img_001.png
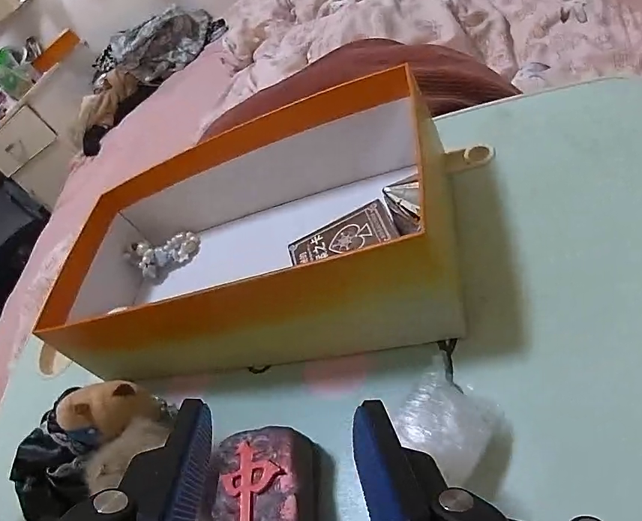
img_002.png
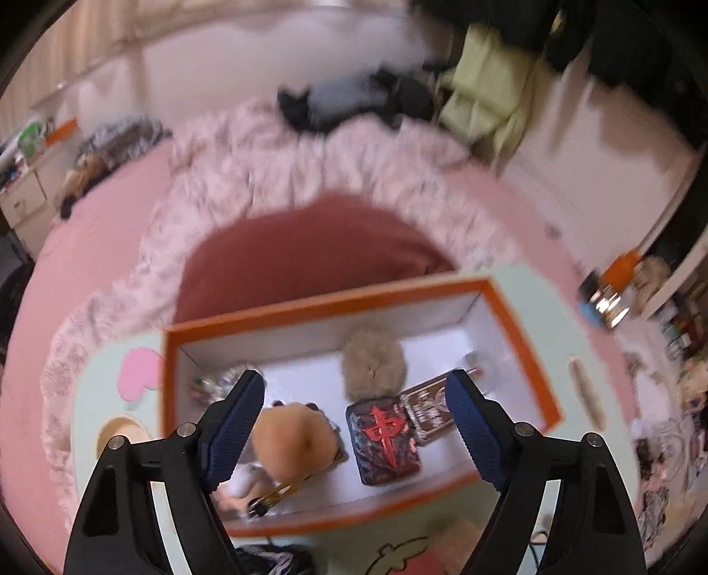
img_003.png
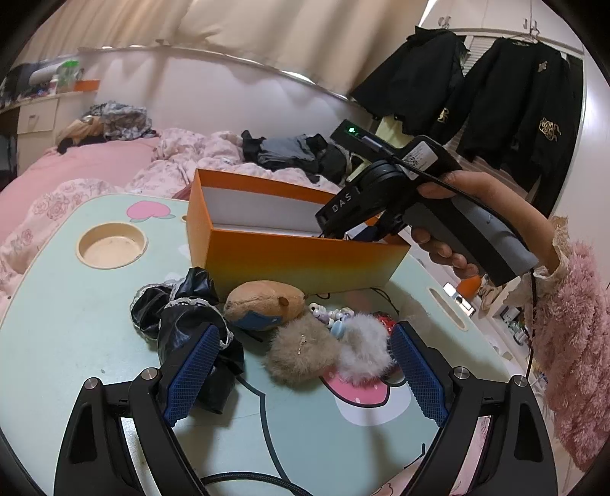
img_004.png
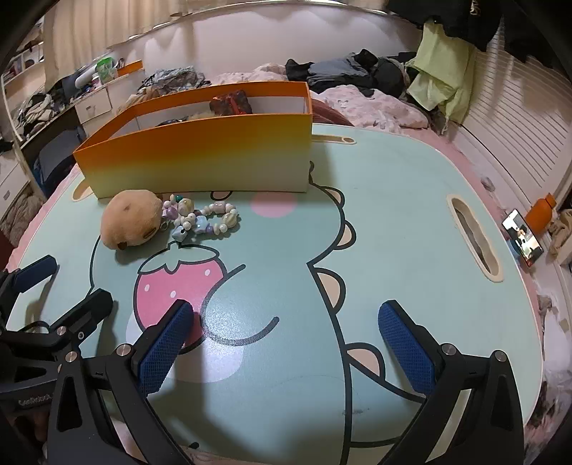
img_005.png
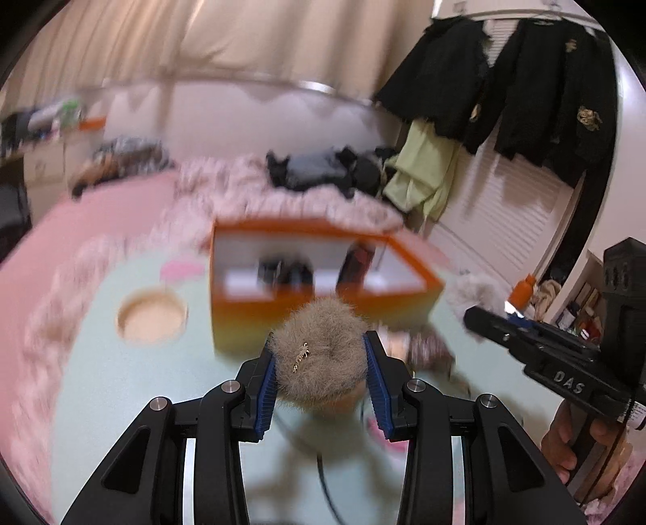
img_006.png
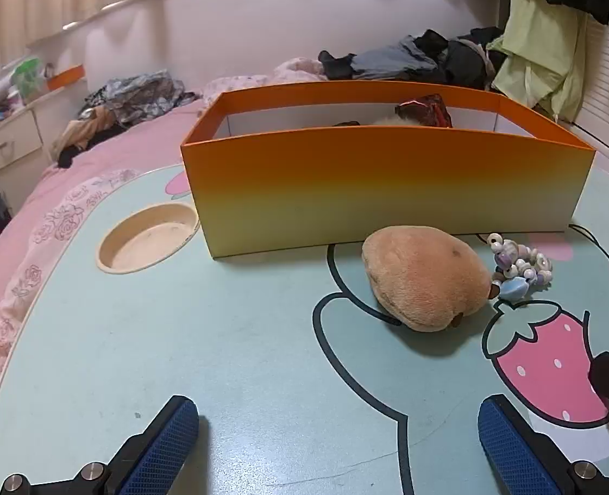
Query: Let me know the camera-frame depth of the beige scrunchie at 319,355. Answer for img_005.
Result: 9.7 centimetres
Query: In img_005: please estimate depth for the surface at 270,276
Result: 23.6 centimetres
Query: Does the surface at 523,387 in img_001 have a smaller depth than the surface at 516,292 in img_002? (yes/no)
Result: yes
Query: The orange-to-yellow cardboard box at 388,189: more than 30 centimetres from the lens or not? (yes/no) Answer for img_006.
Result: no
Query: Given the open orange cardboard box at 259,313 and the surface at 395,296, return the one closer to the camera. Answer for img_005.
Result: the open orange cardboard box at 259,313
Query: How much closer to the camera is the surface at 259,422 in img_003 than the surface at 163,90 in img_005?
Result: 67.7 centimetres
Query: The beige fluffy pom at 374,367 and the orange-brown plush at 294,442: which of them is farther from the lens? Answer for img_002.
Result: the beige fluffy pom
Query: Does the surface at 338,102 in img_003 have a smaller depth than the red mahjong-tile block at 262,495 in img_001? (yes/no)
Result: no
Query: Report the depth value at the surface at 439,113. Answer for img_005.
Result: 73.9 centimetres
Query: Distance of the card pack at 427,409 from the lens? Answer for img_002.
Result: 16.5 centimetres
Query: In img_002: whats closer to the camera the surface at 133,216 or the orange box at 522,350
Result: the orange box at 522,350
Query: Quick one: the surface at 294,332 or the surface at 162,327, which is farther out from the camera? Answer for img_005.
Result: the surface at 162,327
